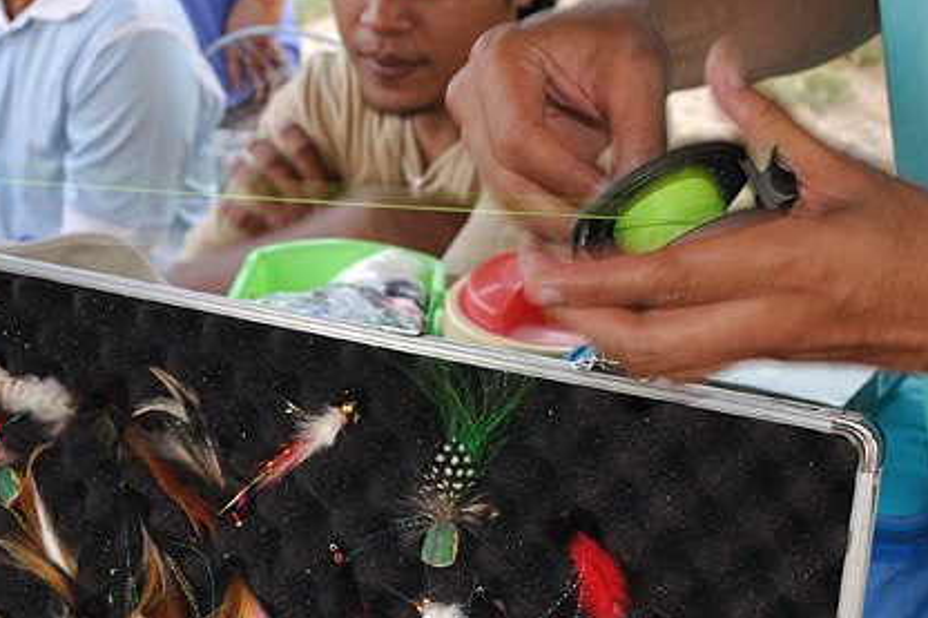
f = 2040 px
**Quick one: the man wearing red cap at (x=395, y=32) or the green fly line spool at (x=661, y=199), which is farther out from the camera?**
the man wearing red cap

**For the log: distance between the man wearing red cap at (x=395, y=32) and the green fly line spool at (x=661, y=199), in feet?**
about 2.8ft

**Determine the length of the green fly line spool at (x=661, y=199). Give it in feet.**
about 0.3ft

